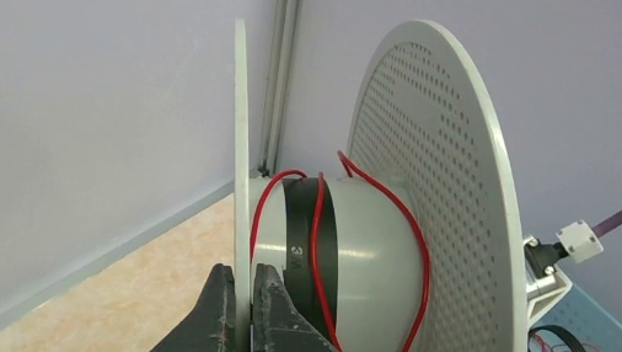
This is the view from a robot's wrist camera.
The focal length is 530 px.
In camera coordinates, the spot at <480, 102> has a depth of 5.7 inches.
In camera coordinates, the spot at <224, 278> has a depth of 5.0 inches.
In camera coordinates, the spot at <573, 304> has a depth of 29.0 inches.
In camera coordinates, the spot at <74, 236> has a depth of 28.0 inches.
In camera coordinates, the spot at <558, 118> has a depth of 28.1 inches.
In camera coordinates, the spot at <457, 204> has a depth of 6.1 inches.
